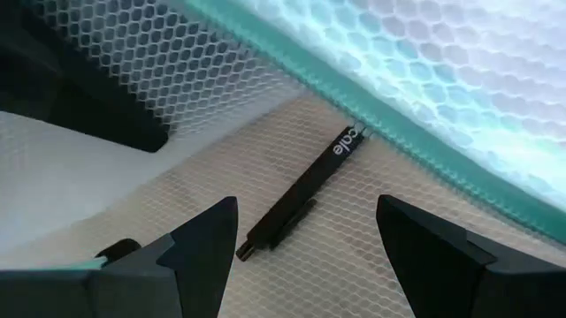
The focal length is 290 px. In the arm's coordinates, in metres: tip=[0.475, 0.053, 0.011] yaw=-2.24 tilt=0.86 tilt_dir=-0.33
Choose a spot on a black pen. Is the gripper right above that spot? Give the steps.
Black pen: pixel (295, 203)
Spot straight below the gripper: (326, 222)
Error right in the image ~ -0.014 m
Error up in the image ~ 0.009 m
Image right, in the arm's axes = (cos(yaw), sin(yaw)) = (cos(-2.24), sin(-2.24)) = (-0.620, -0.784)
Image up, in the arm's axes = (-sin(yaw), cos(yaw)) = (0.784, -0.620)
Move = error right * image right + error up * image up = -0.014 * (-0.620, -0.784) + 0.009 * (0.784, -0.620) = (0.016, 0.005) m
Target = tip + move = (0.475, 0.053) + (0.016, 0.005) = (0.491, 0.058) m
Length of the move = sqrt(0.016**2 + 0.005**2) = 0.017 m
Lined up (within 0.02 m)? 0.017 < 0.02, so yes
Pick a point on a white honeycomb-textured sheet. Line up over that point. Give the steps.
White honeycomb-textured sheet: pixel (325, 277)
Spot straight below the gripper: (326, 222)
Error right in the image ~ -0.001 m
Error up in the image ~ -0.024 m
Image right, in the arm's axes = (cos(yaw), sin(yaw)) = (cos(-2.24), sin(-2.24)) = (-0.620, -0.784)
Image up, in the arm's axes = (-sin(yaw), cos(yaw)) = (0.784, -0.620)
Move = error right * image right + error up * image up = -0.001 * (-0.620, -0.784) + (-0.024) * (0.784, -0.620) = (-0.018, 0.016) m
Target = tip + move = (0.475, 0.053) + (-0.018, 0.016) = (0.457, 0.069) m
Length of the move = sqrt((-0.018)**2 + 0.016**2) = 0.024 m
Lined up before moving (within 0.02 m)? 0.024 >= 0.02, so no
